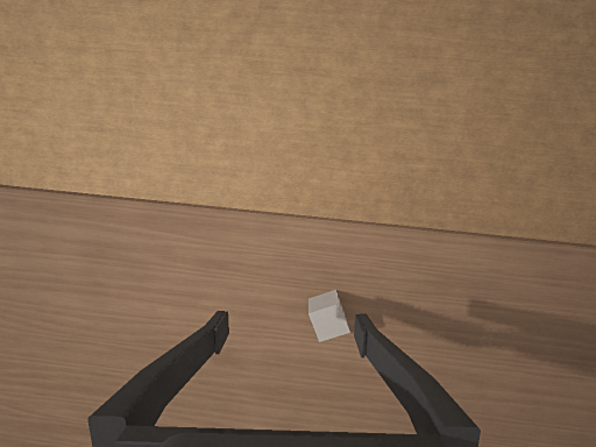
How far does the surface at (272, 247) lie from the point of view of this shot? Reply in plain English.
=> I'd estimate 0.25 metres.
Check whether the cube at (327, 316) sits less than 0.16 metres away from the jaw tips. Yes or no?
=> yes
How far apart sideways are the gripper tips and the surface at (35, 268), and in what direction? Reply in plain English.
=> Around 0.29 metres left.
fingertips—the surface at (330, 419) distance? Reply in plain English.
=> Close to 0.20 metres.
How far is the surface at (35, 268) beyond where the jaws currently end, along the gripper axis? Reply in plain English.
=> Still 0.10 metres.
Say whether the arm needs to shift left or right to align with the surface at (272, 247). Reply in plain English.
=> It's left for the surface at (272, 247).
